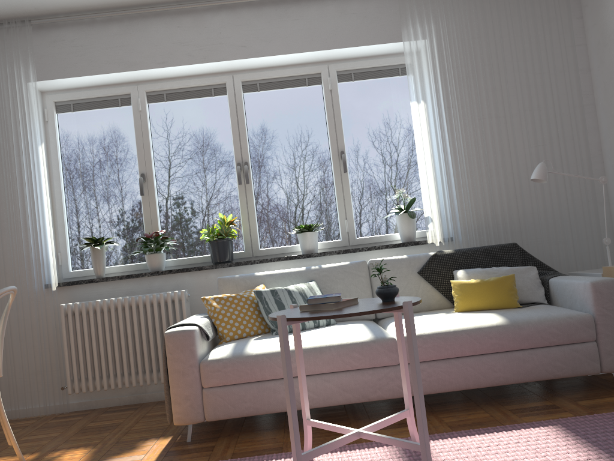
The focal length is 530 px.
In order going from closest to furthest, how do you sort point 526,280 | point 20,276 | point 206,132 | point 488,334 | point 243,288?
point 488,334 < point 526,280 < point 243,288 < point 20,276 < point 206,132

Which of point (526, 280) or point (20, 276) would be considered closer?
point (526, 280)

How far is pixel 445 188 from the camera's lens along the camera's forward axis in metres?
3.89

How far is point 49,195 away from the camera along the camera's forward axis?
4120 millimetres

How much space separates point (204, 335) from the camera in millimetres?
2888

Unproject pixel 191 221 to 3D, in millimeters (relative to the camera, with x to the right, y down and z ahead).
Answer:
(-910, -147, 4193)

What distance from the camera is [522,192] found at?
3907mm

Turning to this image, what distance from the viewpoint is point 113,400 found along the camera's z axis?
152 inches

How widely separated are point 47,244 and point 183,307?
112 cm

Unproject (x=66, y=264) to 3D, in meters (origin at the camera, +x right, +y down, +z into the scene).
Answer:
(-1.87, 0.19, 4.12)

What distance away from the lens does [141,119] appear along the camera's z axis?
419cm

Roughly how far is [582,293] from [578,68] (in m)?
2.03

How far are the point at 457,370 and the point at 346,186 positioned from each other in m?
1.85

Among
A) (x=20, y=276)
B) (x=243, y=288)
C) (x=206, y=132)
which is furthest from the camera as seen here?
(x=206, y=132)

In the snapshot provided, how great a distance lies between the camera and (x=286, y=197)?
13.8ft

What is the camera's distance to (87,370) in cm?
374

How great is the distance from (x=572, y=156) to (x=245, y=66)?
2.56 m

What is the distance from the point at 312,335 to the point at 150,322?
1322 millimetres

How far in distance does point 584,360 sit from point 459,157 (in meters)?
1.71

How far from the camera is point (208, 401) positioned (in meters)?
2.76

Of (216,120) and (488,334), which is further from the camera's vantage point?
(216,120)

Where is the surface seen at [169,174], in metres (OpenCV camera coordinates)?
(-1.09, -0.51, 4.21)

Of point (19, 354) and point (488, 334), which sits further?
point (19, 354)
